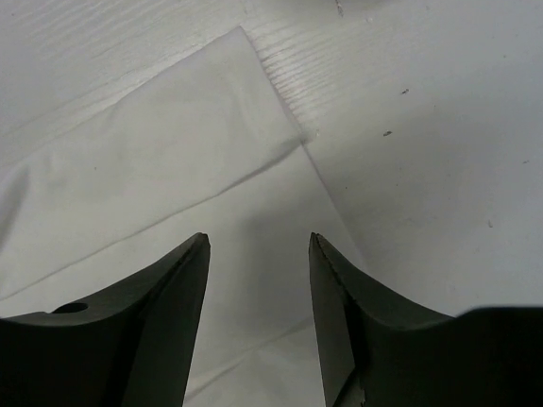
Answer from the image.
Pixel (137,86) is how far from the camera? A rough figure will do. Around 18 centimetres.
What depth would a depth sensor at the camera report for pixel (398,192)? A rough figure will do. 19 centimetres from the camera.
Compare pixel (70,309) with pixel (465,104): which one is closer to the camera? Should be pixel (70,309).
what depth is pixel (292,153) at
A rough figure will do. 19 centimetres, roughly.
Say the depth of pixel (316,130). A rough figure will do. Maybe 19 centimetres.
